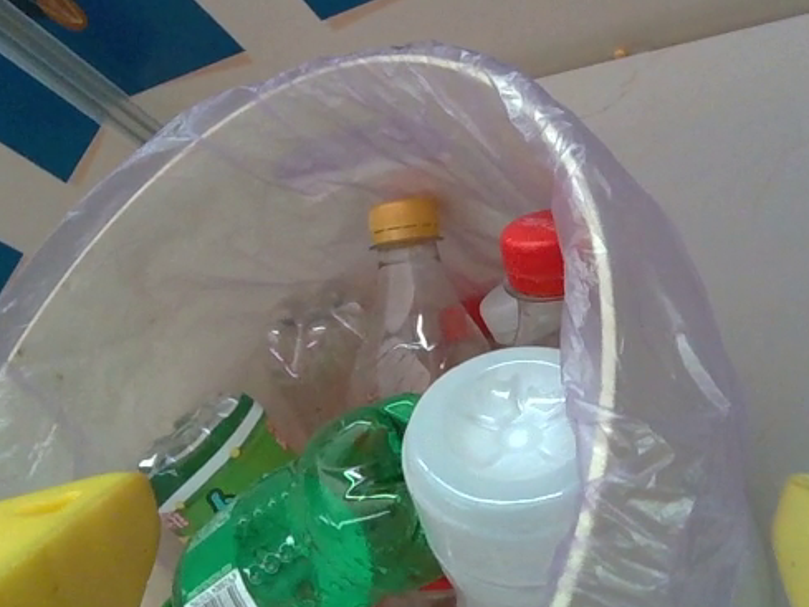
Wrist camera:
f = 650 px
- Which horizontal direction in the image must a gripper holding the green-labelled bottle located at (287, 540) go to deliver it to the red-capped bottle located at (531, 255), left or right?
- Right
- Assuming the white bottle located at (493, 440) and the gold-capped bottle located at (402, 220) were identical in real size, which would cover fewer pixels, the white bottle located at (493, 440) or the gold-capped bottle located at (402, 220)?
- The gold-capped bottle
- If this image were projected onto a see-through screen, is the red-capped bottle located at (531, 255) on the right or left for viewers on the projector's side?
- Right
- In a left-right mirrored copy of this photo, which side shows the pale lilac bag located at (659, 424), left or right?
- Left
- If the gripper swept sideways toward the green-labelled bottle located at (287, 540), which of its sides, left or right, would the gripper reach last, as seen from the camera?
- Left
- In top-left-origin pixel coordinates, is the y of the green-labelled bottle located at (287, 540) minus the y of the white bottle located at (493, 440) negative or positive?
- Positive
